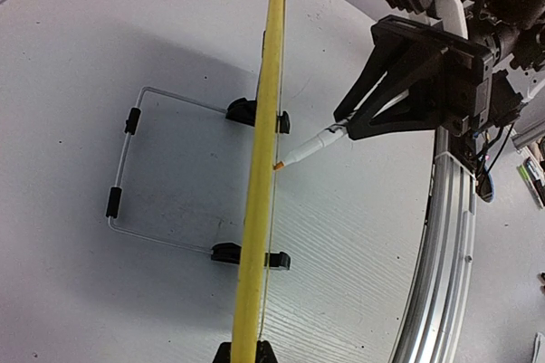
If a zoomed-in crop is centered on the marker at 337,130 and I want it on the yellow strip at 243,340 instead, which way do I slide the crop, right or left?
left
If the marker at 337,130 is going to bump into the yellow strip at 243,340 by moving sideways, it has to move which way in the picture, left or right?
left
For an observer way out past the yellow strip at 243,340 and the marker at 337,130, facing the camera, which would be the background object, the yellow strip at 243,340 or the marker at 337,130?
the yellow strip
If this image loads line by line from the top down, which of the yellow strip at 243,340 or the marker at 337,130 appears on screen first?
the marker
